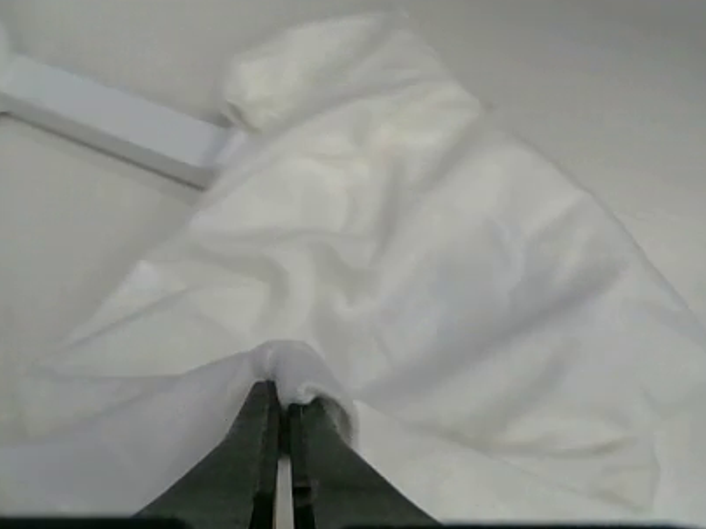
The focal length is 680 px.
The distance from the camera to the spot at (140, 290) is 35.7 cm.
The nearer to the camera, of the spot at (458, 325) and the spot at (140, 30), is the spot at (458, 325).
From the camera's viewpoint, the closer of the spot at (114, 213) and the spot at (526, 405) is the spot at (526, 405).
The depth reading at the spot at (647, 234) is 36.3 cm.
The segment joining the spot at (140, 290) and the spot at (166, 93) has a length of 12.3 cm.
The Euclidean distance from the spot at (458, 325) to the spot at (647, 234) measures 11.0 cm.
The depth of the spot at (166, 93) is 40.1 cm.
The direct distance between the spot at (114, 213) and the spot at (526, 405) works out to 24.1 cm.
